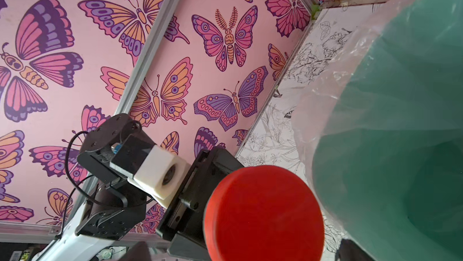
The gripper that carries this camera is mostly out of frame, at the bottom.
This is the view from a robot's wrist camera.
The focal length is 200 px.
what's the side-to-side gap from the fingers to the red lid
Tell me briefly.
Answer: 0.009m to the right, approximately.
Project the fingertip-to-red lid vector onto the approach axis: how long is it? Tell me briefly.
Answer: Estimated 0.013m.
